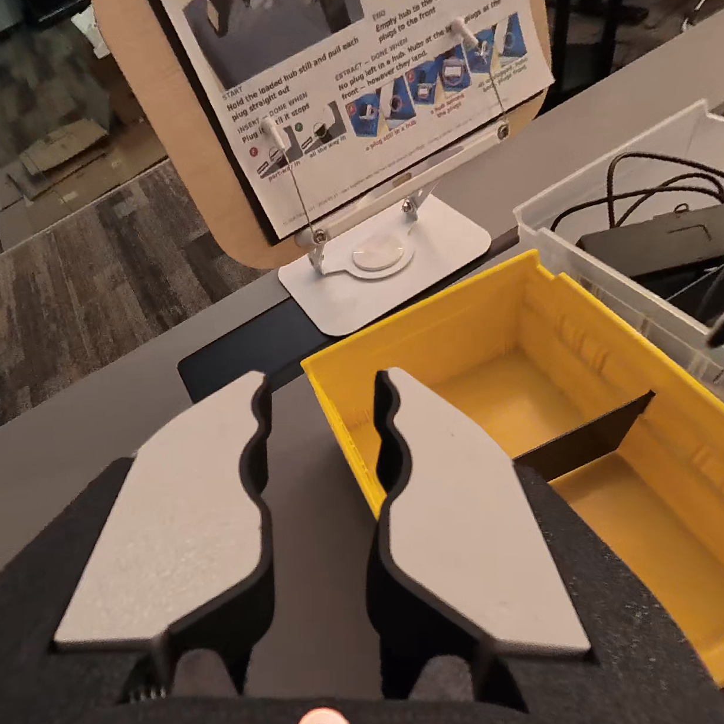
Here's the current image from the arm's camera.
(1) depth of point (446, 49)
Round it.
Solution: about 17 in
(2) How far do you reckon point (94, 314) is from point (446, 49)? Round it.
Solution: about 74 in
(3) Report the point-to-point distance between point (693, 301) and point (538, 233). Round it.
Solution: about 5 in
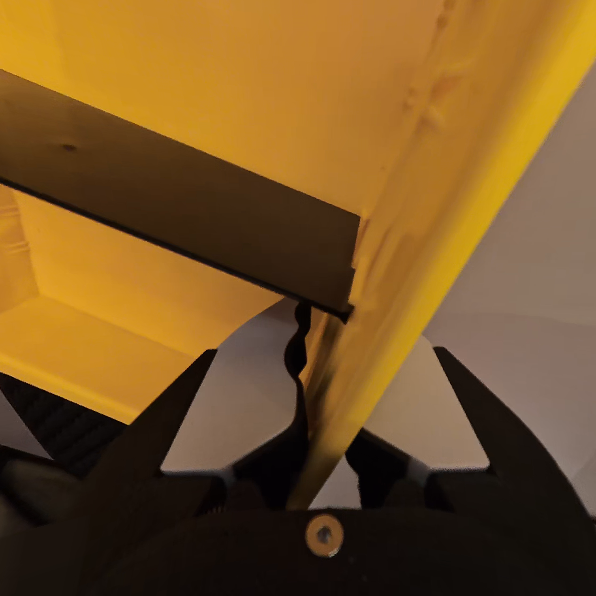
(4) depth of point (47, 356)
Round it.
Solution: about 8 in
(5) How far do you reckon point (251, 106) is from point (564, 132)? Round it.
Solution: about 4 in
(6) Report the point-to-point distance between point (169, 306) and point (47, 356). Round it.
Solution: about 3 in
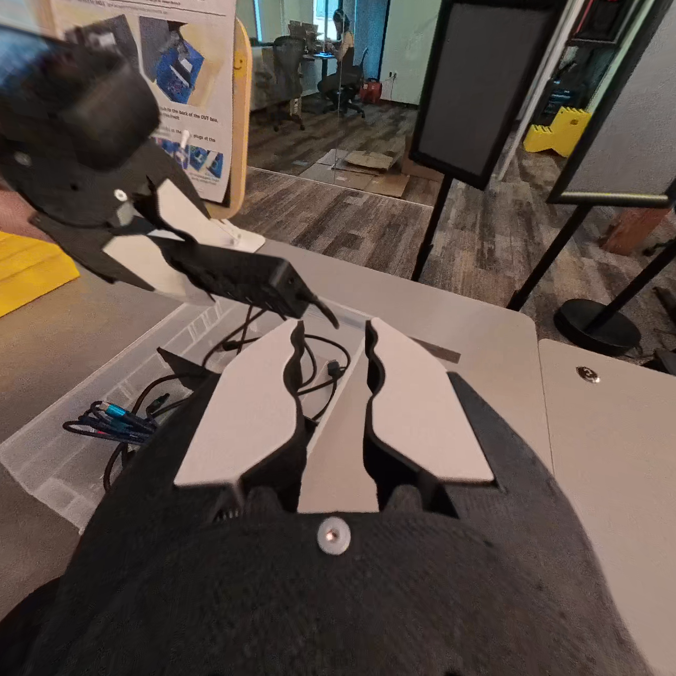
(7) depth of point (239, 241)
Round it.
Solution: about 24 in
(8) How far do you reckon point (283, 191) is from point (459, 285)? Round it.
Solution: about 70 in
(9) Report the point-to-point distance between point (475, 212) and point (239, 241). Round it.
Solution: about 102 in
